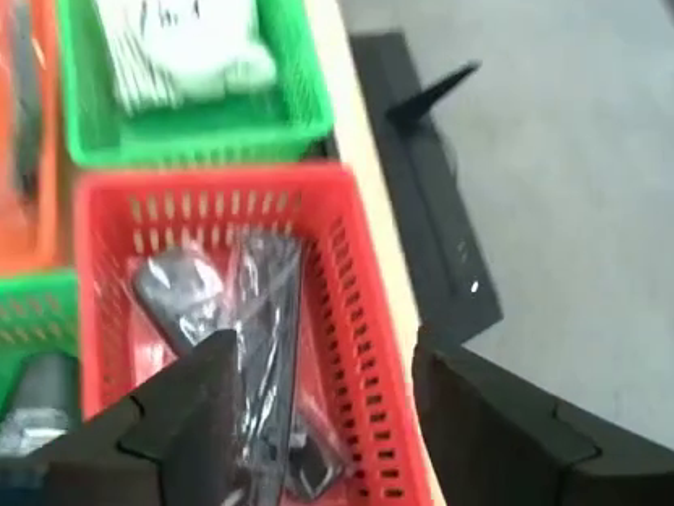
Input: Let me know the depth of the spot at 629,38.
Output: 157.0 centimetres, roughly.
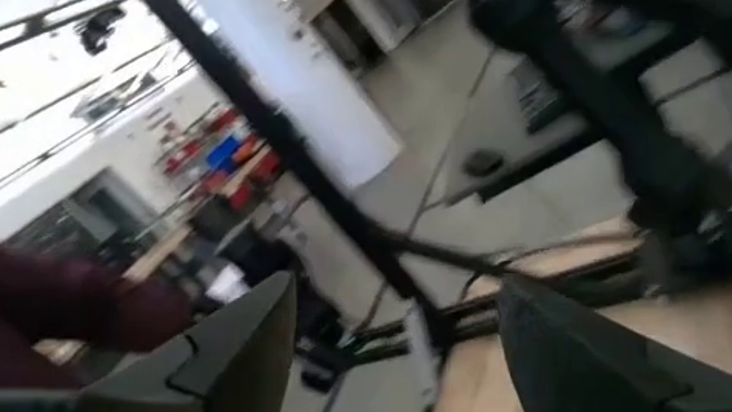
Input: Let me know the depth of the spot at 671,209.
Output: 54.4 centimetres, roughly.
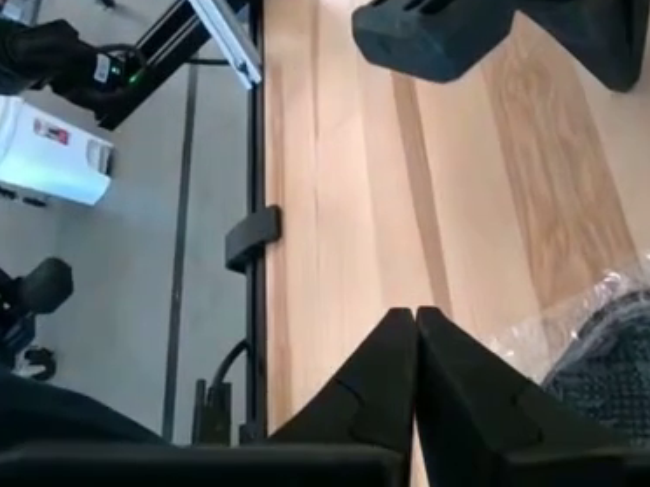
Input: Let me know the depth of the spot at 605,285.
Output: 22.6 centimetres, roughly.
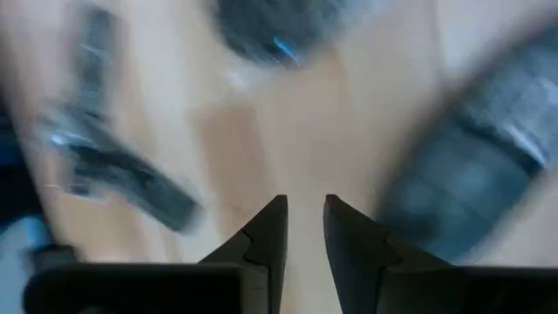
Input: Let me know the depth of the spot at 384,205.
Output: 13.9 centimetres, roughly.
